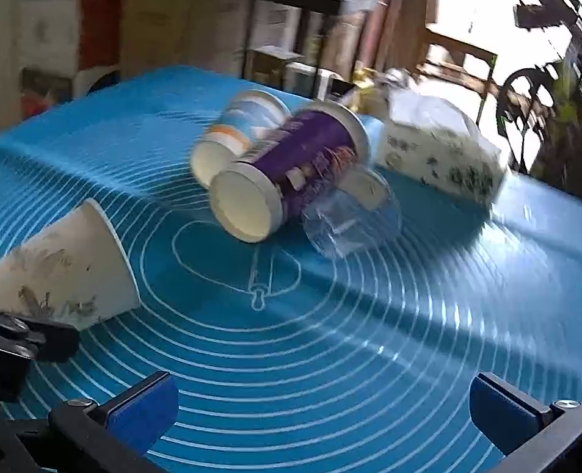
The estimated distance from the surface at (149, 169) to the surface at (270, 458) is 27.6 cm.
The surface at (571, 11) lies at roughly 106.9 cm from the camera.
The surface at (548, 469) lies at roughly 6.0 cm from the camera.
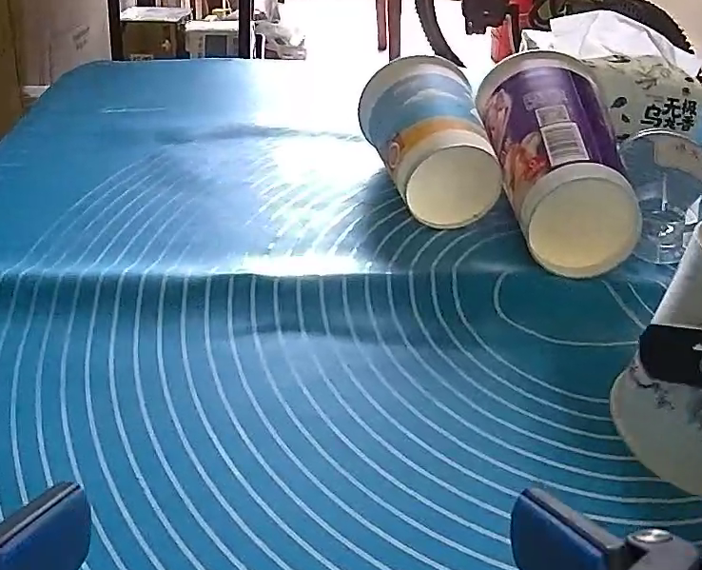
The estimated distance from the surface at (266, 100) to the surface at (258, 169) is 11.2 cm.
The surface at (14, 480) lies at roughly 20.6 cm from the camera.
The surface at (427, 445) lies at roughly 23.3 cm from the camera.
